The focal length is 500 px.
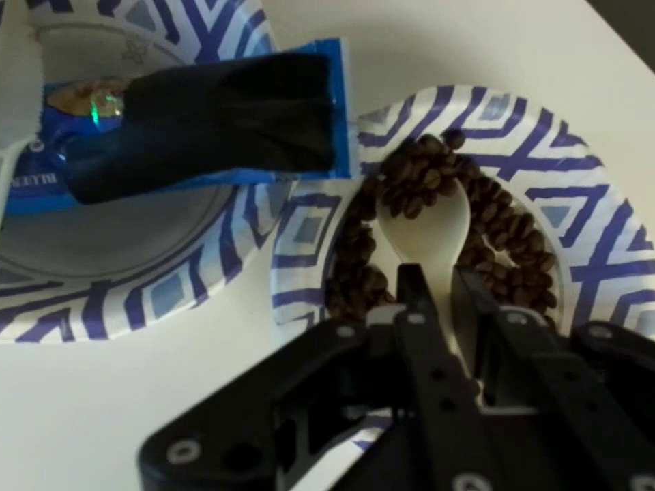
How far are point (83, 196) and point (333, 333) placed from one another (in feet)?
0.33

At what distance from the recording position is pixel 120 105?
0.16m

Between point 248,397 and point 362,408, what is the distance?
37 mm

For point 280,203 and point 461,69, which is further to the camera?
point 461,69

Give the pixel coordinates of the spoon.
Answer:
(426, 232)

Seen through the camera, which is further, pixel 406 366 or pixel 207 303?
pixel 207 303

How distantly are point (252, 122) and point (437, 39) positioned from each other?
0.12 meters

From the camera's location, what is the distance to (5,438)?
0.17 m

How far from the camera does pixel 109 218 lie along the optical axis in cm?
18.5

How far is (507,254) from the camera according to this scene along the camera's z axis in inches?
8.43

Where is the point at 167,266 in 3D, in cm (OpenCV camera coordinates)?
(-5.4, 0.7, 17.2)

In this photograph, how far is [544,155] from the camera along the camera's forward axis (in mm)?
197

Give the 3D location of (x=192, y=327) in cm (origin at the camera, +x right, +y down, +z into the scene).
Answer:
(-5.1, 3.1, 18.9)

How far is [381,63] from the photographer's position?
0.22 m

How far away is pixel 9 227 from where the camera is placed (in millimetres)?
177

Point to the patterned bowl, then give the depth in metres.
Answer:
[609, 259], 0.196 metres

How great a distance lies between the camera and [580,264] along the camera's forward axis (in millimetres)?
205

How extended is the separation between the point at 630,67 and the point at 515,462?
0.24 meters

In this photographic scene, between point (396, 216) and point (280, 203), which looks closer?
point (280, 203)
